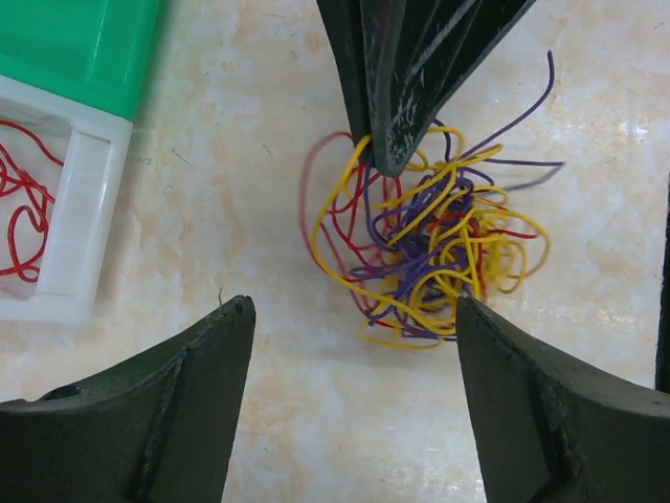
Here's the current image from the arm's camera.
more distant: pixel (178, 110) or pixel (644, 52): Pixel (178, 110).
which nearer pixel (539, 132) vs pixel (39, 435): Pixel (39, 435).
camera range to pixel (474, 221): 0.247 m.
